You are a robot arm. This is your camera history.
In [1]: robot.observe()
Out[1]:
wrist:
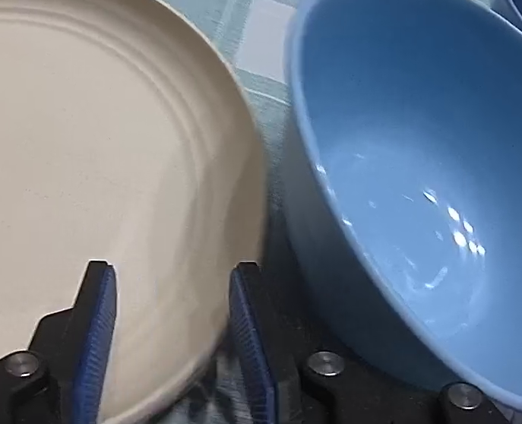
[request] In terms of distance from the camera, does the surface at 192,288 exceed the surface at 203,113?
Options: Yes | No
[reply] No
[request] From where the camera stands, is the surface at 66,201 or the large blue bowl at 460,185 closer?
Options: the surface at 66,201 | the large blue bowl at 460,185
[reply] the surface at 66,201
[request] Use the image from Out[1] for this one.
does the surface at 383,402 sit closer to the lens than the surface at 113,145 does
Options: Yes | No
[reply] Yes
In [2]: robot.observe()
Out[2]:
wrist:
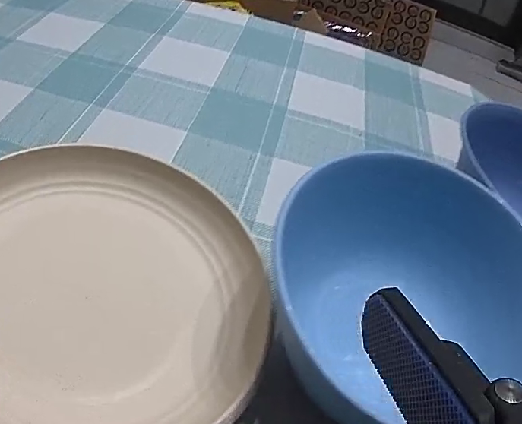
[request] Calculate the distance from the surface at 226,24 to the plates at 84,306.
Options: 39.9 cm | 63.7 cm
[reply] 39.9 cm
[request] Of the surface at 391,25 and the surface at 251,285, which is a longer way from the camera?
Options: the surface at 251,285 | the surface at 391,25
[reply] the surface at 391,25
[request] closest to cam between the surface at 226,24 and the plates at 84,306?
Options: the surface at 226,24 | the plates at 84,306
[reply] the plates at 84,306
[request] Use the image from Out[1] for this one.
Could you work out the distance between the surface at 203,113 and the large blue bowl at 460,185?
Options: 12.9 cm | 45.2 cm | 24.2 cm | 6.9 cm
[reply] 12.9 cm
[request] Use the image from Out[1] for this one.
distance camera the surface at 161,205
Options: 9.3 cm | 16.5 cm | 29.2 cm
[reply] 16.5 cm
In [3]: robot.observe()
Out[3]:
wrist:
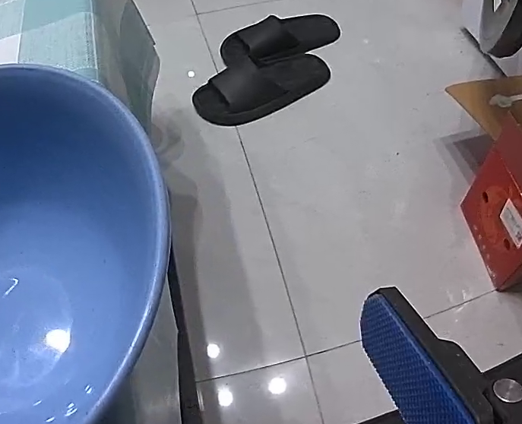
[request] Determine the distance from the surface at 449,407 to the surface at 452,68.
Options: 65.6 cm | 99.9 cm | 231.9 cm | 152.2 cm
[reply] 99.9 cm
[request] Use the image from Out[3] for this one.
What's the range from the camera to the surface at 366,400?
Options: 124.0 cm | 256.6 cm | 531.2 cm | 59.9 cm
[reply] 59.9 cm
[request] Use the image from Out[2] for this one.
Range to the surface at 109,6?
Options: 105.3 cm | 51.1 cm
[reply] 51.1 cm
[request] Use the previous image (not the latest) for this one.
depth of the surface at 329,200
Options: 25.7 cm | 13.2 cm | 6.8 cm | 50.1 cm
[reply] 25.7 cm
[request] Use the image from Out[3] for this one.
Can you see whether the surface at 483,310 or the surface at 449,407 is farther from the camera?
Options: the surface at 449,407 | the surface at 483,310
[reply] the surface at 483,310
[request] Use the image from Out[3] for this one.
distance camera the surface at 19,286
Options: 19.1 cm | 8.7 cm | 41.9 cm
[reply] 19.1 cm
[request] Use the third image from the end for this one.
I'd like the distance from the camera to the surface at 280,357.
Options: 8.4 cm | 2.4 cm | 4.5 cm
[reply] 8.4 cm
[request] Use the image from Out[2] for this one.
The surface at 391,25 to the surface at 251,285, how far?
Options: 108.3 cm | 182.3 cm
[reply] 108.3 cm
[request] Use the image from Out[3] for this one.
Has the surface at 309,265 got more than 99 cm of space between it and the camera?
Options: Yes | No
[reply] No
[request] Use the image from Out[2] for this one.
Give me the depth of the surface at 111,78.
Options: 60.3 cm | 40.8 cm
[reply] 40.8 cm
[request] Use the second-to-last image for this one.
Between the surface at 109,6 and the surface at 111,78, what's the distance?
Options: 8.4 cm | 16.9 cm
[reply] 16.9 cm
